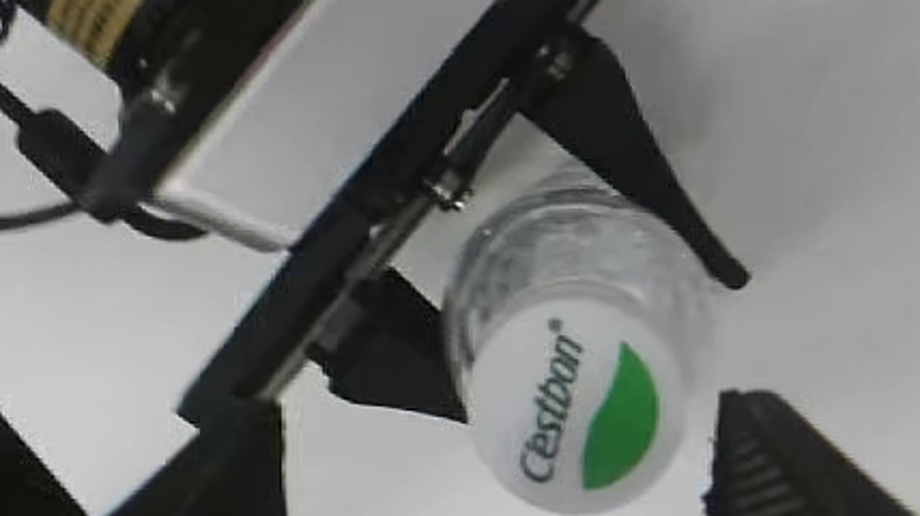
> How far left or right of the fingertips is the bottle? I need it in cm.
To line the gripper up with the bottle, it needs to move 1.1 cm right.
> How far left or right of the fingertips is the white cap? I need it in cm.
To line the gripper up with the white cap, it needs to move 1.0 cm right.
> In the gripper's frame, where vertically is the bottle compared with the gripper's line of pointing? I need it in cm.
In end-effector coordinates, the vertical delta from the gripper's pointing axis to the bottle is 0.6 cm up.
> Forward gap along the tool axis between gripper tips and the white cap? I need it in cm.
Only counting the approach direction, the white cap is forward of the fingertip plane by 2.5 cm.
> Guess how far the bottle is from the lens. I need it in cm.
The photo places the bottle at a depth of 14.8 cm.
